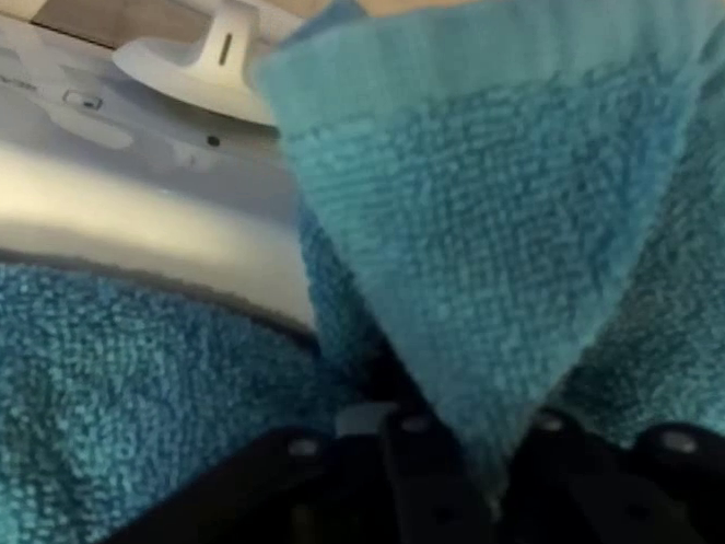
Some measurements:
Input: Need to know the nearer one: the spot at pixel (467, 293) or the spot at pixel (109, 217).
Output: The spot at pixel (467, 293).
Input: Give me the range from the camera to the spot at pixel (636, 359).
Output: 0.15 meters.
Input: I'd like the distance from the camera to the spot at pixel (486, 101).
Output: 0.14 meters.
Input: please estimate depth for the spot at pixel (594, 408)
Output: 0.15 meters.
Input: As seen in the photo, which lies farther from the camera: the spot at pixel (340, 68) or the spot at pixel (250, 184)?
Output: The spot at pixel (250, 184).
Input: What is the direct line distance between the spot at pixel (250, 184) and the spot at pixel (467, 293)?
Output: 0.06 meters.
